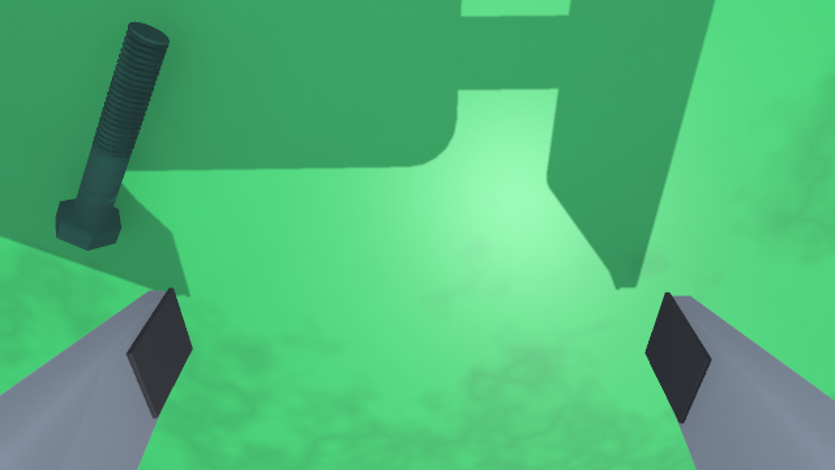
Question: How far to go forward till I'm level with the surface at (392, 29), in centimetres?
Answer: 1.3 centimetres or so.

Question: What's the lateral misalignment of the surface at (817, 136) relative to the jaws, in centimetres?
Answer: 7.2 centimetres to the right.

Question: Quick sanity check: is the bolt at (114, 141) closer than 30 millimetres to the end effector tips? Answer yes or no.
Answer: No.

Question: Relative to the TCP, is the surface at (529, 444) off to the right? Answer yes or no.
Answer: Yes.

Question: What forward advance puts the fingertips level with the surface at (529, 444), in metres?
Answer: About 0.011 metres along the axis.

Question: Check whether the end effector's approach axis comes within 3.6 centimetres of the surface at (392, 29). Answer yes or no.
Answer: No.

